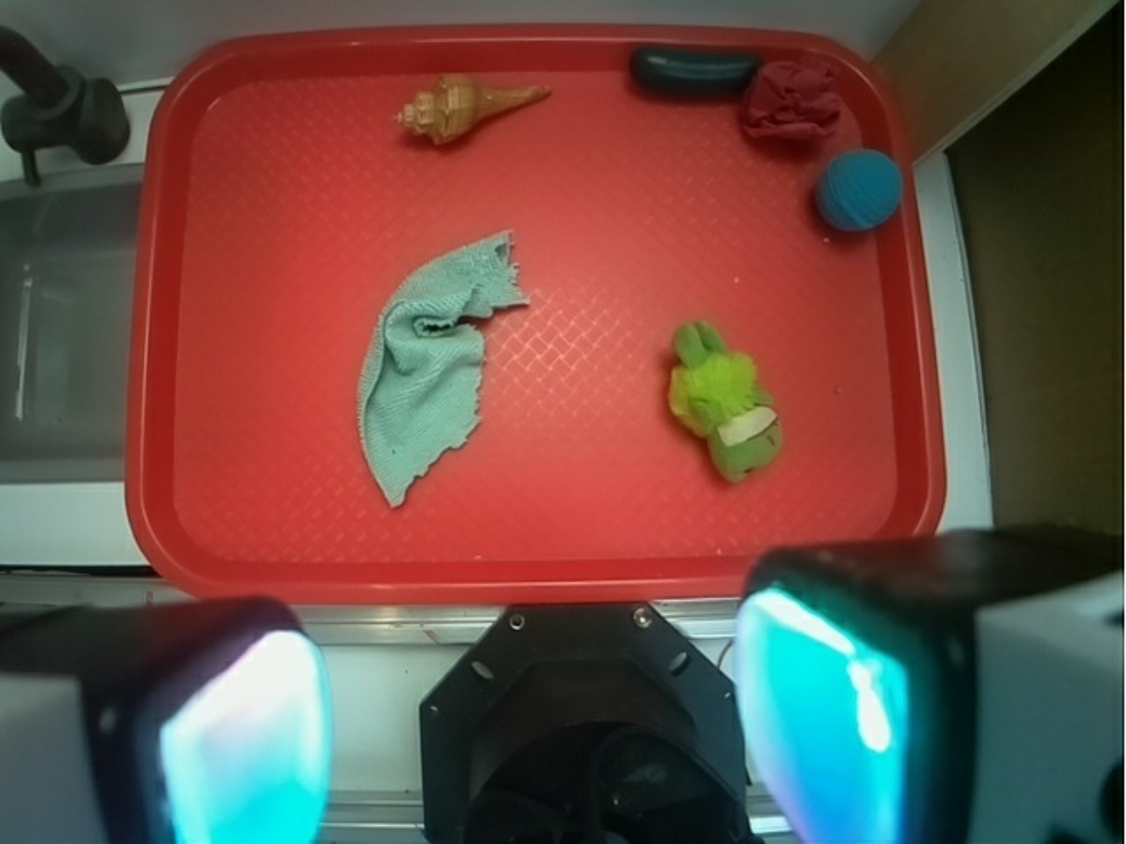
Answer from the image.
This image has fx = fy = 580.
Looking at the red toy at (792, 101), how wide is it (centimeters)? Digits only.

4.9

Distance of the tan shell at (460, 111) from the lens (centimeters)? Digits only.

28.5

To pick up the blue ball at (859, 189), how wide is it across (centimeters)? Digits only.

4.3

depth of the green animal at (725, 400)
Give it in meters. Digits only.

0.260

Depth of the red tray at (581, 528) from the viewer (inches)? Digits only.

11.2

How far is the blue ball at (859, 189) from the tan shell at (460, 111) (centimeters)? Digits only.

20.5

